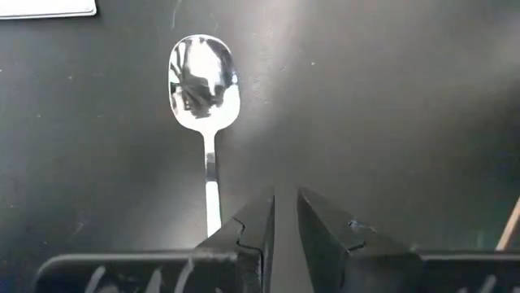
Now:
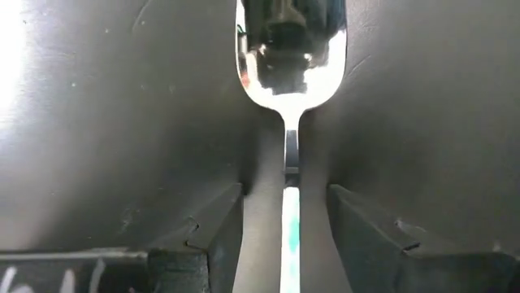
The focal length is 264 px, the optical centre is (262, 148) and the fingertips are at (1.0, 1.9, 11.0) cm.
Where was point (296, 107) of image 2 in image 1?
[211, 128]
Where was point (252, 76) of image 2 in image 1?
[180, 111]
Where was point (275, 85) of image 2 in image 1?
[195, 112]
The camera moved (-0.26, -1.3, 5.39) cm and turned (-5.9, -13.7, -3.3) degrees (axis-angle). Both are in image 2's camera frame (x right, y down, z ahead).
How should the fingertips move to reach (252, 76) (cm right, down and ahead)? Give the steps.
Same point in image 1: (180, 111)
Lens distortion: small
Without the rotation = (180, 111) rotated by (5.9, 13.7, 3.3) degrees = (248, 82)
Disparity in y = 82 - 76 = 6 px, too small to triangulate
Estimated depth ~ 9.3 cm
Right of the camera = (x - centre x) * depth / focal length = (252 - 262) * 9.3 / 264 = -0.4 cm
Down from the camera = (y - centre y) * depth / focal length = (76 - 148) * 9.3 / 264 = -2.5 cm
From the fingertips = (right, down, depth) - fingertips = (-0.4, -2.5, 9.3) - (1.0, 1.9, 11.0) = (-1.4, -4.4, -1.7) cm
Between the fingers? no
